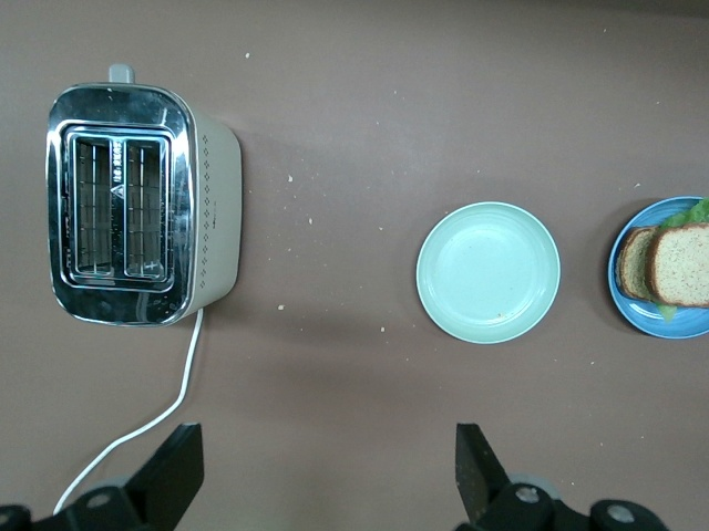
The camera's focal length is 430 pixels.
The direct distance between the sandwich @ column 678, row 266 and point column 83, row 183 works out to 70.3 centimeters.
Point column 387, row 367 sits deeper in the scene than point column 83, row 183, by 19.8 centimeters.
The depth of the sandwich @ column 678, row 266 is 54.2 centimeters.
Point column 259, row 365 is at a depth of 63.8 centimeters.
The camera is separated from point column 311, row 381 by 63.9 centimeters.
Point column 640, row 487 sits 64.7 centimeters from the camera.
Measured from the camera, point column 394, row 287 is 61.9 centimeters away.
